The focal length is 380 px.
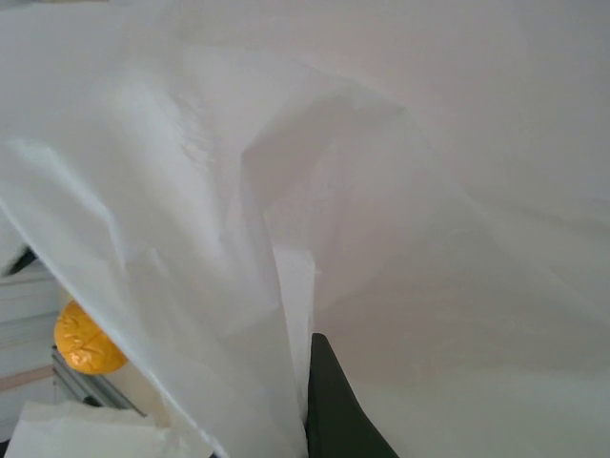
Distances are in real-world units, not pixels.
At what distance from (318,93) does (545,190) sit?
14.6 centimetres

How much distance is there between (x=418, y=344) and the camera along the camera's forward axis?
21.9 centimetres

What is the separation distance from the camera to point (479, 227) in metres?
0.197

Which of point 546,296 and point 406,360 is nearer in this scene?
point 546,296

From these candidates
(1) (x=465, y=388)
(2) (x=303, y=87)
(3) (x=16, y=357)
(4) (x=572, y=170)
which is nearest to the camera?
(4) (x=572, y=170)

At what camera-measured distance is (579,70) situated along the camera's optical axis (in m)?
0.155

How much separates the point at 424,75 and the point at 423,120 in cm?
2.3

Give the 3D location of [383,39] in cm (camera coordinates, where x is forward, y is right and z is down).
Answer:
(21.5, 4.7, -10.8)

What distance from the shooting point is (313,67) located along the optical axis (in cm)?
25.3

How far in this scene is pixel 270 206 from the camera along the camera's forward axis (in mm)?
262

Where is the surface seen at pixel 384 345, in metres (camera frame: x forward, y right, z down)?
(0.230, 0.050, 0.073)

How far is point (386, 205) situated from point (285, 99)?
0.342 feet

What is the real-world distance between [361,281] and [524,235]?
0.095 metres

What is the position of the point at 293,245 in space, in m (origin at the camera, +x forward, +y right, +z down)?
(0.250, -0.006, 0.013)

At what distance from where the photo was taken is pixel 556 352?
16.7 cm

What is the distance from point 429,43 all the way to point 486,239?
0.107 meters

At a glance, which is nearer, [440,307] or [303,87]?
[440,307]

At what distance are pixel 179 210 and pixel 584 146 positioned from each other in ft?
0.749

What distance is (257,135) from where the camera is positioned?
0.268m

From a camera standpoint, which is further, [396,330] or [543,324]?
[396,330]

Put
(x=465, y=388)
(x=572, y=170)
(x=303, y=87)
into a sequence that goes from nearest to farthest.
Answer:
1. (x=572, y=170)
2. (x=465, y=388)
3. (x=303, y=87)

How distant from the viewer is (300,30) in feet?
0.836

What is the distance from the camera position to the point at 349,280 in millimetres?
241
